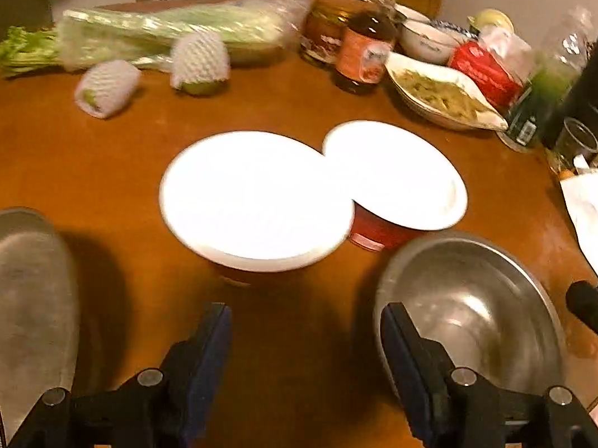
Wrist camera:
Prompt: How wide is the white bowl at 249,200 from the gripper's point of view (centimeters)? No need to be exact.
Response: 11 cm

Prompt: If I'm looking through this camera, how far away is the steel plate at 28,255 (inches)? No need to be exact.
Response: 6 in

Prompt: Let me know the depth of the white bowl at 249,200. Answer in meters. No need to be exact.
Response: 0.20 m

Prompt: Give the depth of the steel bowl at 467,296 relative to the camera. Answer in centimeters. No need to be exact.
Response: 23 cm

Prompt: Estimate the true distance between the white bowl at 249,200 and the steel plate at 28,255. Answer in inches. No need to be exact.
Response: 5 in

